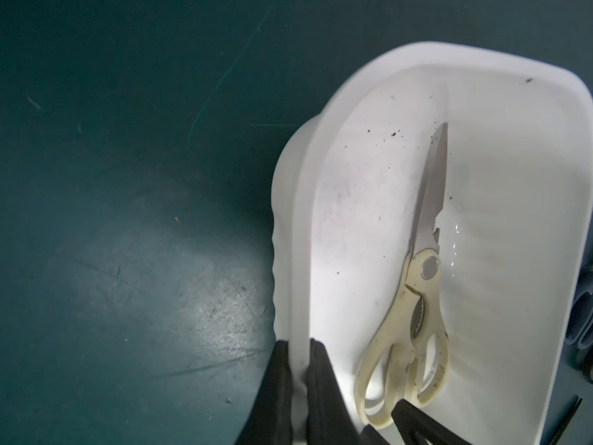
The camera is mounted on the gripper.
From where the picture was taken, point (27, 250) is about 0.118 m away.
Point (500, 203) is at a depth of 0.150 m.
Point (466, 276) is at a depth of 0.171 m.
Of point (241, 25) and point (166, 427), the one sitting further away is point (166, 427).
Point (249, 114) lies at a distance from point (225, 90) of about 0.016 m.
